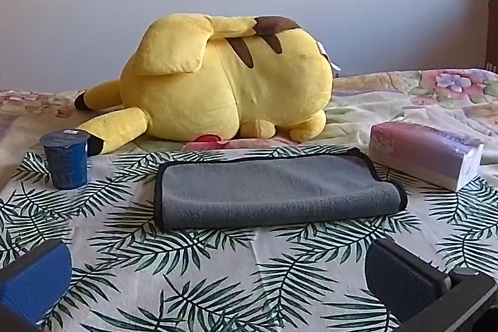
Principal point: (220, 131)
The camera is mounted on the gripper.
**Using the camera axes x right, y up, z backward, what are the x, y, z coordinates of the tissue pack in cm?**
(27.5, -2.3, -57.3)

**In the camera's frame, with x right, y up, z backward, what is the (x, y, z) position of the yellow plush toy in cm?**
(0.2, 7.4, -76.6)

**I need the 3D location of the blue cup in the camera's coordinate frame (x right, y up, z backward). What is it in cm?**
(-19.7, -2.7, -55.4)

